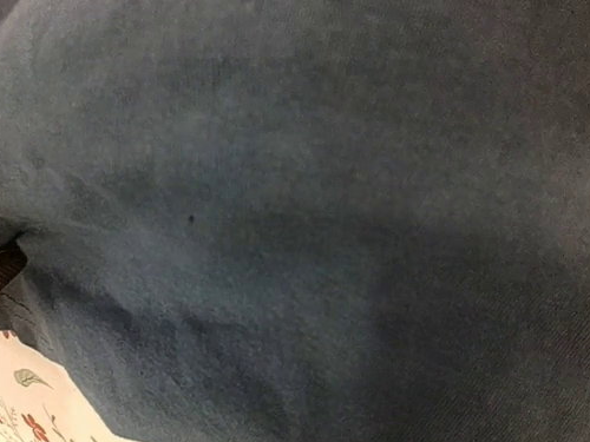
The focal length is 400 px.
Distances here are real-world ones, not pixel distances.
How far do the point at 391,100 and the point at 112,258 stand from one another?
0.075 metres

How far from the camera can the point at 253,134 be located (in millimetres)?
72

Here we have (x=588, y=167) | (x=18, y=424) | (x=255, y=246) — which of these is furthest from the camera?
(x=18, y=424)

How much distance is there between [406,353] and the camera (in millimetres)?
74

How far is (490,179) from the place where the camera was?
6.5 cm

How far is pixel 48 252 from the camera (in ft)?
0.342

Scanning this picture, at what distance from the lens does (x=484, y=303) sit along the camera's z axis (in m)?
0.069

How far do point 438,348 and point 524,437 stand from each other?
0.030 metres

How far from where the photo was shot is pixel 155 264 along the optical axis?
0.296 feet

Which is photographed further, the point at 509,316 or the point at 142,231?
the point at 142,231

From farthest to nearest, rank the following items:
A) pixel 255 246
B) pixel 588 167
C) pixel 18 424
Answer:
pixel 18 424 > pixel 255 246 > pixel 588 167

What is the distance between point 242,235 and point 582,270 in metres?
0.068

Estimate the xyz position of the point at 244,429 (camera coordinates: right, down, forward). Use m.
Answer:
(-0.012, 0.046, 0.081)

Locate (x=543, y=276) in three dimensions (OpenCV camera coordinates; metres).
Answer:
(0.047, 0.010, 0.065)

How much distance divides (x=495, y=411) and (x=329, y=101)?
0.224 ft

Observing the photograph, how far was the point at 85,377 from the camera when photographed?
9.7 centimetres

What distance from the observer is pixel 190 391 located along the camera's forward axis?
8.6 cm

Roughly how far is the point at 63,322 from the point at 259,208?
2.83 inches

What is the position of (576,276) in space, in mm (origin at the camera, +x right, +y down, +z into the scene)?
(53, 10, 63)

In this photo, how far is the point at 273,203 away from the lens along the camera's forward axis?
0.077 m

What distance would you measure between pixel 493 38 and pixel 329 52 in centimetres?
2.8

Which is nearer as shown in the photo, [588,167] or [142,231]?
[588,167]

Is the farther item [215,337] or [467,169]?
[215,337]
